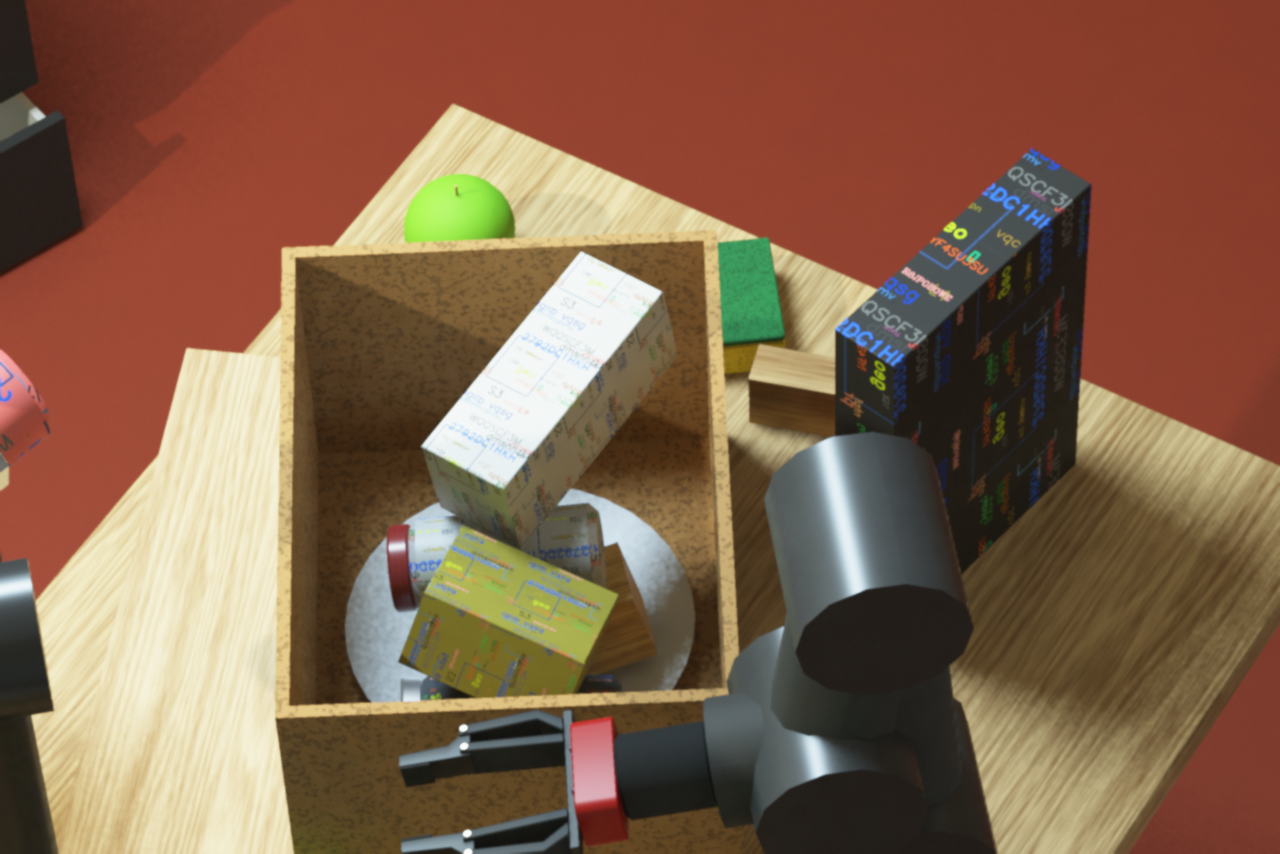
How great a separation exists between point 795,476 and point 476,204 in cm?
75.7

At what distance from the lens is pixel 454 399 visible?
3.803 meters

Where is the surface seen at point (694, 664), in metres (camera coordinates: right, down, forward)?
(0.038, 0.165, 3.718)

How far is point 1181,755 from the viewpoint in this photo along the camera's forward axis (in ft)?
12.030

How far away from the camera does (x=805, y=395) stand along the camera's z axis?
382.0cm

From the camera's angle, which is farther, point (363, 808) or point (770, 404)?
point (770, 404)

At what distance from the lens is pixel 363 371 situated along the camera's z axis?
3775 mm

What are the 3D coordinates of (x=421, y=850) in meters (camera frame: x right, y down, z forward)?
(-0.135, 0.262, 3.300)

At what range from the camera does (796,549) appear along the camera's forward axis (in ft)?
10.423

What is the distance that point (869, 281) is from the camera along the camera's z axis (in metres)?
4.880

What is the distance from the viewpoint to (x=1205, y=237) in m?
4.902

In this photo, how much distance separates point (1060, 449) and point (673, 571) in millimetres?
292

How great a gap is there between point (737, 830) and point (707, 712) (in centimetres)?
27.1

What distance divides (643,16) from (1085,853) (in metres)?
1.657

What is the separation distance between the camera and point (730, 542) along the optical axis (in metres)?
3.511

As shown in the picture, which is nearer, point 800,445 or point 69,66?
point 800,445

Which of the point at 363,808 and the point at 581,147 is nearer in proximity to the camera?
the point at 363,808
